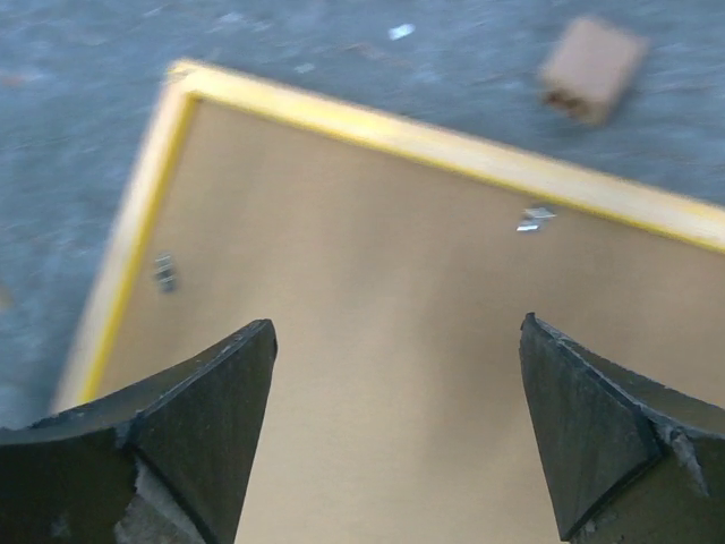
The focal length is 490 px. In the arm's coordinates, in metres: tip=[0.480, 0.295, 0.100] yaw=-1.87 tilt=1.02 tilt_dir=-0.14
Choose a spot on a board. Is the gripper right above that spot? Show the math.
Board: pixel (327, 214)
Spot straight below the gripper: (443, 328)
Offset right in the image ≈ -0.059 m
Offset up in the image ≈ 0.058 m
Image right, in the arm's axes = (cos(yaw), sin(yaw)) = (cos(-1.87), sin(-1.87)) = (-0.295, -0.956)
Image up, in the arm's axes = (-sin(yaw), cos(yaw)) = (0.956, -0.295)
Move = offset right * image right + offset up * image up = -0.059 * (-0.295, -0.956) + 0.058 * (0.956, -0.295) = (0.073, 0.039) m
Target = tip + move = (0.480, 0.295) + (0.073, 0.039) = (0.553, 0.334) m
Length of the move = sqrt(0.073^2 + 0.039^2) = 0.083 m
Lined up (within 0.02 m)? 0.083 >= 0.02, so no
